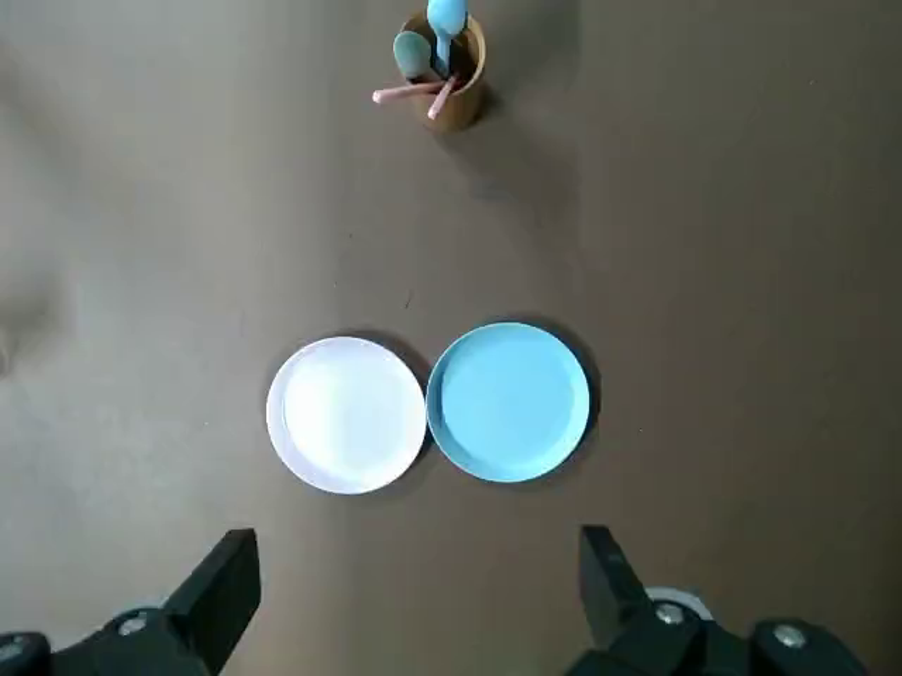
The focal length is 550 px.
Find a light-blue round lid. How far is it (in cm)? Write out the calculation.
Pixel: (509, 387)
Endpoints: (427, 402), (589, 402)
Size in the image = 589 - 427 = 162 px
True size: about 18.4 cm
Depth = focal length * true size / size in the image = 550 * 18.4 / 162 = 62.5 cm
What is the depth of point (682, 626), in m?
0.09
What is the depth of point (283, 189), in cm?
61.3
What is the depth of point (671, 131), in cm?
59.0
